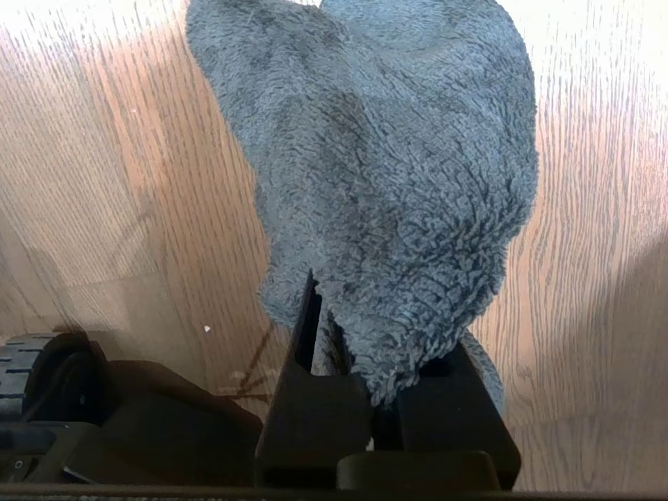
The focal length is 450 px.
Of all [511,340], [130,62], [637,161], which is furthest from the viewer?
[511,340]

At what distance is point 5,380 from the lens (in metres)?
0.411

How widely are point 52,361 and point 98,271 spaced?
103 mm

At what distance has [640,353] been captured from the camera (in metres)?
0.548

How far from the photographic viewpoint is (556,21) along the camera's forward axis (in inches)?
15.56

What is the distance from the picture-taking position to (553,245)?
19.12 inches

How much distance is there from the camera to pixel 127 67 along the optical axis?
40.2 centimetres

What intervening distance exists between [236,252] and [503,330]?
1.051 feet

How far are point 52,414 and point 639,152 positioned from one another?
634mm

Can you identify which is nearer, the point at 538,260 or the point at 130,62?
the point at 130,62

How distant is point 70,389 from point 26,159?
0.238 metres

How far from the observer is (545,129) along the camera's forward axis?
17.13 inches

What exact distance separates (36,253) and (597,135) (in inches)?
23.37

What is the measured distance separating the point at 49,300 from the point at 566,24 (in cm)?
60.0

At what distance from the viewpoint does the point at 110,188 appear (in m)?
0.448

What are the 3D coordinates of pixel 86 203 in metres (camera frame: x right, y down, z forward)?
(-0.256, -0.049, 0.454)

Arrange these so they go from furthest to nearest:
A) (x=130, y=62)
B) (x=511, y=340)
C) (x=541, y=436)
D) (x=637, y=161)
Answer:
(x=541, y=436) > (x=511, y=340) > (x=637, y=161) > (x=130, y=62)

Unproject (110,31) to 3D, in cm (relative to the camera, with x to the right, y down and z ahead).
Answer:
(-20.0, -19.5, 39.0)

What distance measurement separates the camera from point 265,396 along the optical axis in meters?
0.563

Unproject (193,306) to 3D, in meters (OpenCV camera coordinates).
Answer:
(-0.162, 0.063, 0.507)

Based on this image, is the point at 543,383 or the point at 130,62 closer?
the point at 130,62

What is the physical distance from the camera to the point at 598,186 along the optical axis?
1.507 feet

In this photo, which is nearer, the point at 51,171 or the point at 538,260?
the point at 51,171
